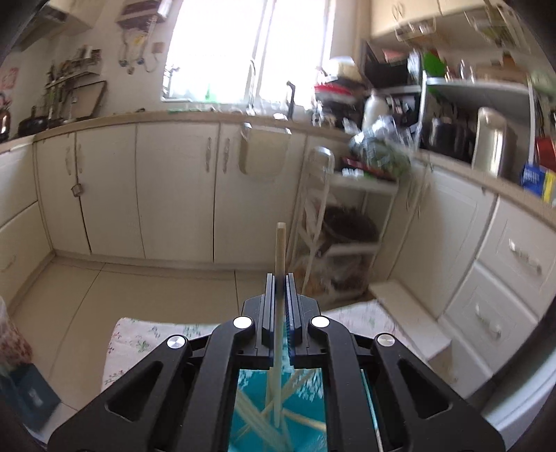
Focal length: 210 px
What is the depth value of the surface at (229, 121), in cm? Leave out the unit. 76.9
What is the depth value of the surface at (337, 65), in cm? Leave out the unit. 100.7
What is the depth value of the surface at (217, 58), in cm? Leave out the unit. 107.1
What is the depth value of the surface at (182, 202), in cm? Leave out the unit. 87.4
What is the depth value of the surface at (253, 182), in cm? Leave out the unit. 90.3
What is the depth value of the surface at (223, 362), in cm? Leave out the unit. 5.7
